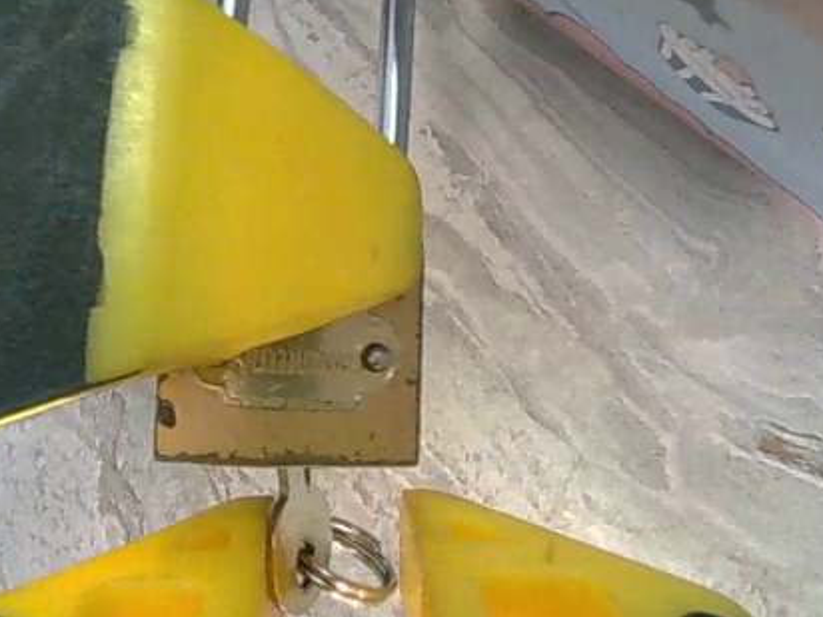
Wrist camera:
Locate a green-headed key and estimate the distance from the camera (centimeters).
green-headed key not found
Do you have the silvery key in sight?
yep
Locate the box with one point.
not in view
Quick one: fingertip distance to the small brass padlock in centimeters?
2.1 centimetres
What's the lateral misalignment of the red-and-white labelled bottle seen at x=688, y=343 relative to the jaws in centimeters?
red-and-white labelled bottle not visible
